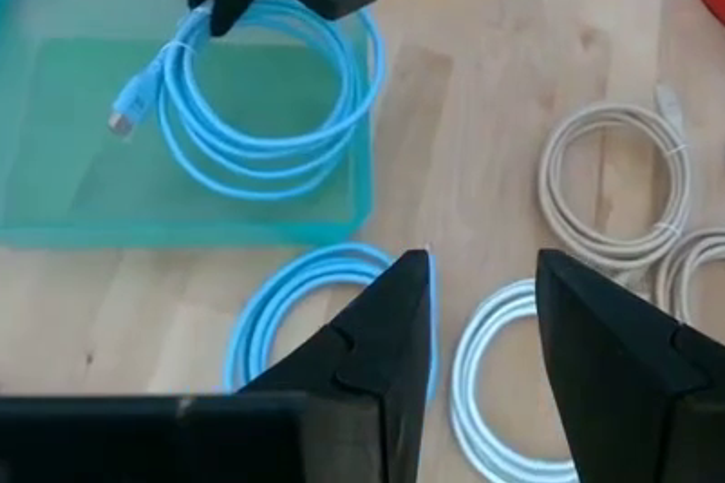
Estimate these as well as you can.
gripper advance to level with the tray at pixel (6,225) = 25 centimetres
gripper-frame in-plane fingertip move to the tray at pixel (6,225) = 29 centimetres left, then 11 centimetres down
